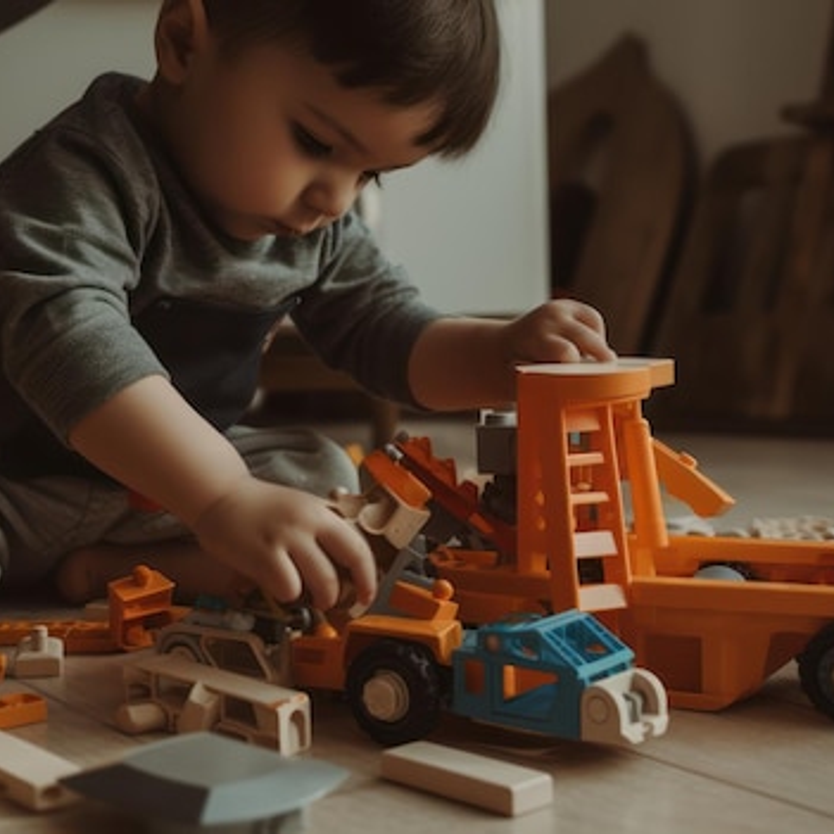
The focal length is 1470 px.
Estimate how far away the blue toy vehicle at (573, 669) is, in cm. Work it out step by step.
Edges: (452, 669), (666, 692)
Physical size ≈ 8.5 cm
Apparent size = sqrt((666 - 452)^2 + (692 - 669)^2) = 215 px
Distance from the camera = focal length * physical size / apparent size = 1470 * 8.5 / 215 = 58.1 cm
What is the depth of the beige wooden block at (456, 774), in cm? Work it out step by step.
Edges: (381, 755), (552, 802)
Physical size ≈ 6.5 cm
Apparent size = sqrt((552 - 381)^2 + (802 - 755)^2) = 177 px
Distance from the camera = focal length * physical size / apparent size = 1470 * 6.5 / 177 = 54.0 cm
